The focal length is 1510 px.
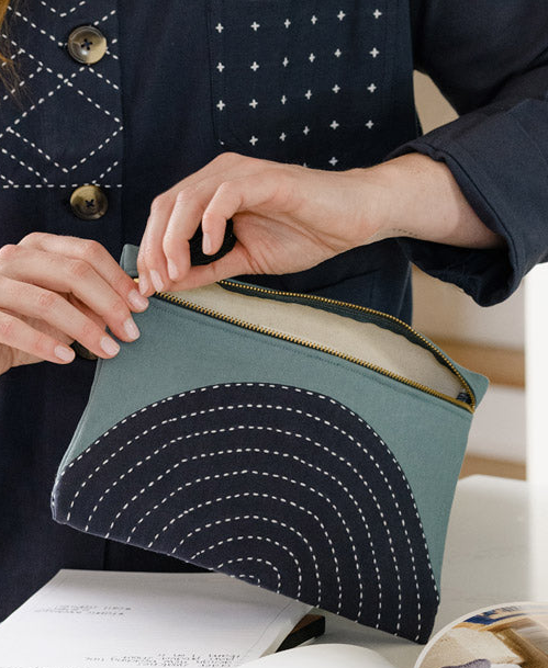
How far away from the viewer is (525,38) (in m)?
1.19

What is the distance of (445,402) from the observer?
101 cm

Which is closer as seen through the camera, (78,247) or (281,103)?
(78,247)

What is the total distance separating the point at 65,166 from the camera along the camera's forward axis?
114cm

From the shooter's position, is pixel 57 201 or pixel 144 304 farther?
pixel 57 201

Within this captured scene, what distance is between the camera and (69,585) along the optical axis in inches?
41.7

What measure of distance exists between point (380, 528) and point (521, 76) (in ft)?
1.33

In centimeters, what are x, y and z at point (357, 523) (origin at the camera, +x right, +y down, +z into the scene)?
(5, 12, 98)

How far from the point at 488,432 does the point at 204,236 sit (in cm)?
165

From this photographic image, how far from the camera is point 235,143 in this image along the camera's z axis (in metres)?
1.16

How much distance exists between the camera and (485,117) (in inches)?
43.6

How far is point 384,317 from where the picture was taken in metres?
1.04

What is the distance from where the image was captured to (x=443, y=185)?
41.7 inches

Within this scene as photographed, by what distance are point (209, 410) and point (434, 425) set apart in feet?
0.50

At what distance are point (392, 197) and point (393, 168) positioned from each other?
3 cm

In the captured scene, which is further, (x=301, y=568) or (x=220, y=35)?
(x=220, y=35)

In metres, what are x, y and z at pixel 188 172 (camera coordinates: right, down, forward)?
(-0.07, -0.13, 1.16)

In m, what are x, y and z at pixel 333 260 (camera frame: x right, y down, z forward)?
(0.05, -0.06, 1.19)

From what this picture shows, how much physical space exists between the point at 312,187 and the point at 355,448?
6.8 inches

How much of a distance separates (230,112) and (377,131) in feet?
0.44

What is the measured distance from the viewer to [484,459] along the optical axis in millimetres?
2537
